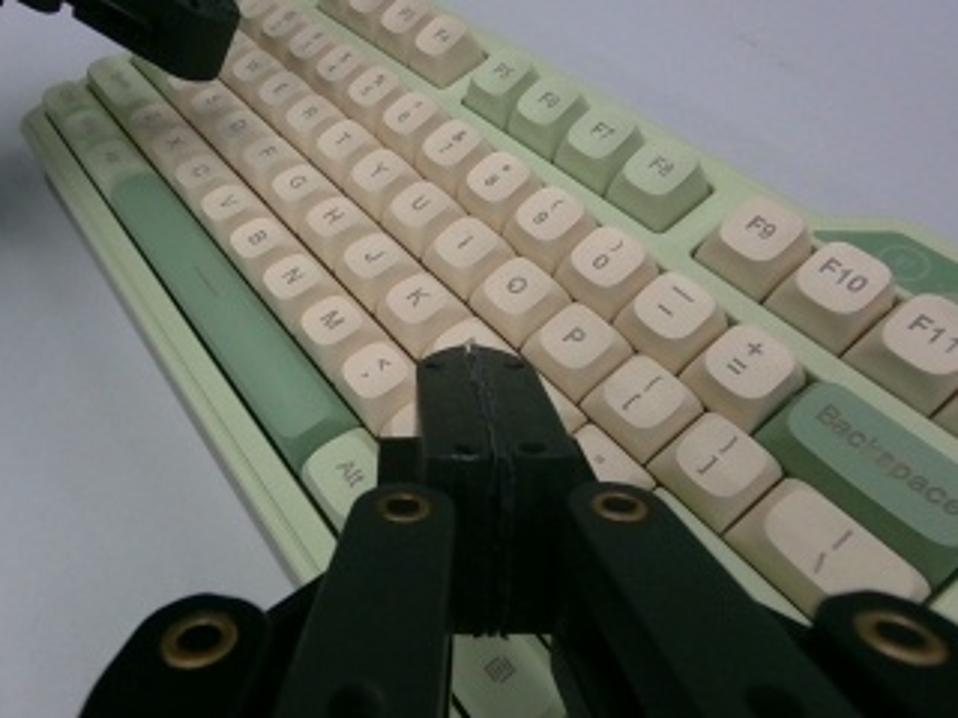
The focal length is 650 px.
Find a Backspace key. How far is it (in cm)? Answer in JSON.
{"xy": [893, 462], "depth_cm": 11.3}
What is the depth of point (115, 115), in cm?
22.5
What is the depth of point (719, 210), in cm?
15.6
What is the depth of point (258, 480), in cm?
14.6
